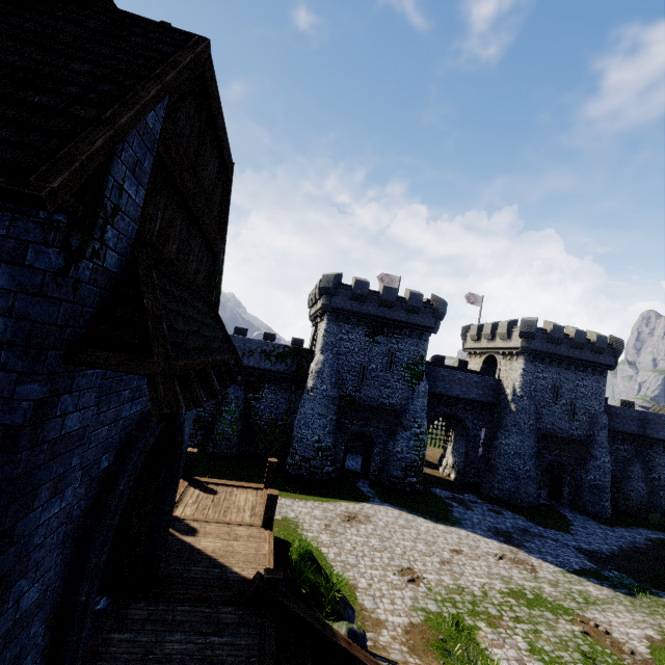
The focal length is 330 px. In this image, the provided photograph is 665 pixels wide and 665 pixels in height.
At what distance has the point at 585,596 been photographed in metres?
16.5

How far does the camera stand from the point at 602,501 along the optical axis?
31.8 meters

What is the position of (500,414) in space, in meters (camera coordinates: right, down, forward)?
(17.22, 8.37, 34.12)

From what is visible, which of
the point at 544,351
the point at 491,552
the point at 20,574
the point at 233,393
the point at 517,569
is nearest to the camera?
the point at 20,574

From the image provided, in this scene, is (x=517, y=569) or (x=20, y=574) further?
(x=517, y=569)

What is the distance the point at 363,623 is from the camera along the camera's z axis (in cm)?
1212

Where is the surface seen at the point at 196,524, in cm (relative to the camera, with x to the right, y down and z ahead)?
(-380, 537, 932)

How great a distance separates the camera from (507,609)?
571 inches

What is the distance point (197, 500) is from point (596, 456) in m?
37.7

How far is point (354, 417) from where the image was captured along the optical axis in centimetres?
2811

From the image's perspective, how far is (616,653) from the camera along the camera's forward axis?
42.8 feet

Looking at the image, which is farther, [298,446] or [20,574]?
[298,446]

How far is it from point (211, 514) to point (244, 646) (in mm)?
4940

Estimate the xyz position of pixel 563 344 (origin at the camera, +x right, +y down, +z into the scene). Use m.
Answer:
(22.73, 1.17, 32.69)

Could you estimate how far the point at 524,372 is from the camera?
32.3m

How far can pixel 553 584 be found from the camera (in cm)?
1712

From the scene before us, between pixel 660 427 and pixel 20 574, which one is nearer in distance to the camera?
pixel 20 574

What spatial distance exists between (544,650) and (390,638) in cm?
612

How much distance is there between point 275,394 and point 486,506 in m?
20.6

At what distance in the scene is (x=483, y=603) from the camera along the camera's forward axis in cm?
1462

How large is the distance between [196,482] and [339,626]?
690 cm

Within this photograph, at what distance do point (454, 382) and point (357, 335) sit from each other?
479 inches

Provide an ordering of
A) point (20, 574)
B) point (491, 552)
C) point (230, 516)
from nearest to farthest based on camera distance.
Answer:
point (20, 574) → point (230, 516) → point (491, 552)
